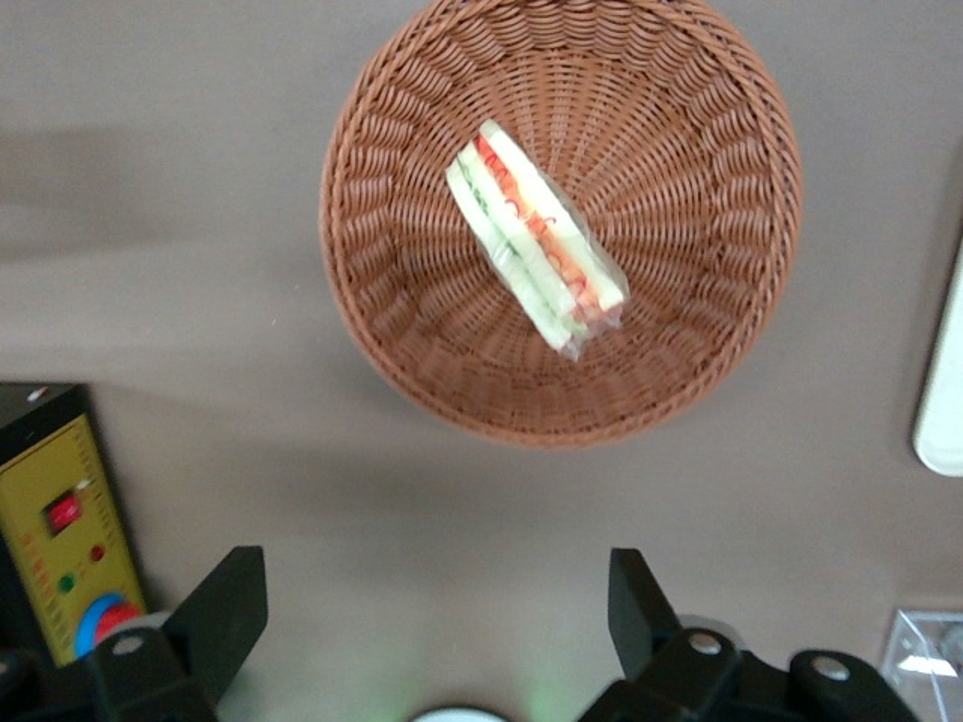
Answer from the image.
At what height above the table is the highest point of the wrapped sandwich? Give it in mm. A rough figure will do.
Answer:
Measured up from the table, the highest point of the wrapped sandwich is at 132 mm.
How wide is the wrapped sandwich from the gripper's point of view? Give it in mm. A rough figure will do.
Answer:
The width across the wrapped sandwich works out to 53 mm.
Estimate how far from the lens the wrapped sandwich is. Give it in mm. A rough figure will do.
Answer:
Looking through the camera, the wrapped sandwich is about 300 mm away.
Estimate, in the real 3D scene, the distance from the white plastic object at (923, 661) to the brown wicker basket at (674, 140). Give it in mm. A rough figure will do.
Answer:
The direct distance between the white plastic object at (923, 661) and the brown wicker basket at (674, 140) works out to 520 mm.
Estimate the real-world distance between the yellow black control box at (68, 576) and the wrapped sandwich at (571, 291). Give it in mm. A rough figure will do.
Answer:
Between the yellow black control box at (68, 576) and the wrapped sandwich at (571, 291), the distance is 452 mm.
